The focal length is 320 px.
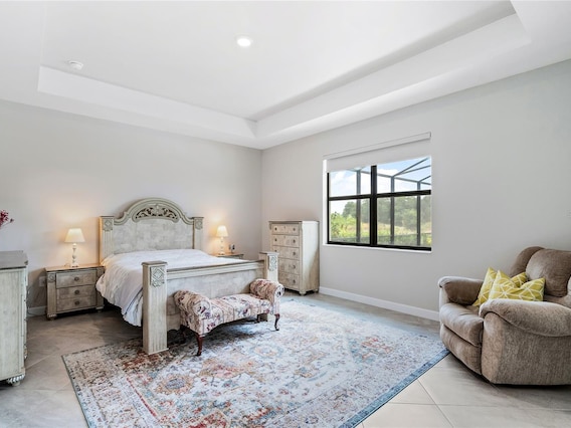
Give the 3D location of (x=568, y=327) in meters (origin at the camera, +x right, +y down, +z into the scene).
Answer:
(1.97, 0.79, 2.24)

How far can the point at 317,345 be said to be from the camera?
3.12 meters

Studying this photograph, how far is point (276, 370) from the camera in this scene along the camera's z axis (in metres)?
2.61

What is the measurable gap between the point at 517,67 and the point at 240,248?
4.87 meters

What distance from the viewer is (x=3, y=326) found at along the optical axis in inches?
88.6

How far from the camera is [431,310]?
3.91 m

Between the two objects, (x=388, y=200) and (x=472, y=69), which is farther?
(x=388, y=200)

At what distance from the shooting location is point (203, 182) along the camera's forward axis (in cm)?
567

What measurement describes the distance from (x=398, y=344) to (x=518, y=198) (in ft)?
6.30

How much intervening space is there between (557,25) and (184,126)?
14.3 ft

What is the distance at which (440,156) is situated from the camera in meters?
3.86

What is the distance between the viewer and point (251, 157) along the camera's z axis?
6.38m

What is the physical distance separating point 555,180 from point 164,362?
3.96m

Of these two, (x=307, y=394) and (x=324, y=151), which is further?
(x=324, y=151)

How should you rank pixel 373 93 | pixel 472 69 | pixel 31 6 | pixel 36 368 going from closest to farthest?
pixel 31 6
pixel 36 368
pixel 472 69
pixel 373 93

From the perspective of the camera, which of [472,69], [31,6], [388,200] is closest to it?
[31,6]

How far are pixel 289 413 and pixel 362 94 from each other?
3.44m

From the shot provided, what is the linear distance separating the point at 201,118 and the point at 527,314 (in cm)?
457

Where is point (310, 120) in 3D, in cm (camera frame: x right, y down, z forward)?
(36, -136, 461)

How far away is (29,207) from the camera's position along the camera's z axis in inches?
159

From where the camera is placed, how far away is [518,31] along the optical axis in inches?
105

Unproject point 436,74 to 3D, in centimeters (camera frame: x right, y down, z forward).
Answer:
(153, -141, 322)

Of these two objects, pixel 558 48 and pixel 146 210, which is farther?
pixel 146 210
